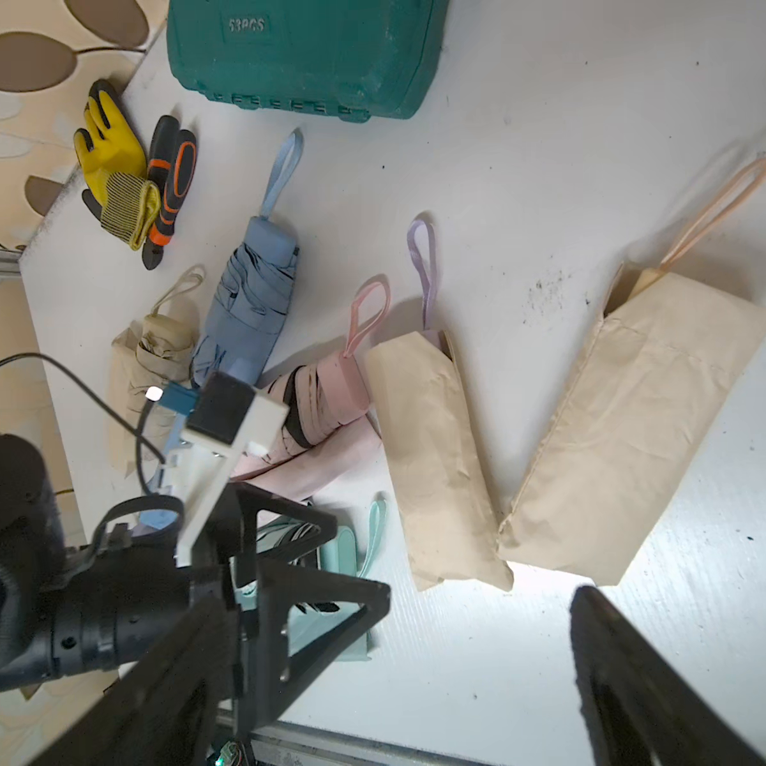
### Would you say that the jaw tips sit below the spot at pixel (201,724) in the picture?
no

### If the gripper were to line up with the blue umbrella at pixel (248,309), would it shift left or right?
left

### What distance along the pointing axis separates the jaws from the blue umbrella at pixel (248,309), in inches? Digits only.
11.6

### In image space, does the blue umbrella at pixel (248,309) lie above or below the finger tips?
above

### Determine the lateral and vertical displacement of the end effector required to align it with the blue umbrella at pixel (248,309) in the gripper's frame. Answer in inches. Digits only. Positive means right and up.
[-4.9, -1.2]

